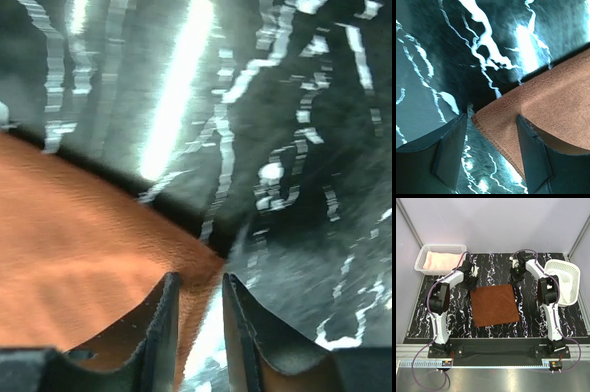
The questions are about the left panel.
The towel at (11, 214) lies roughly 10.3cm from the fingertips.
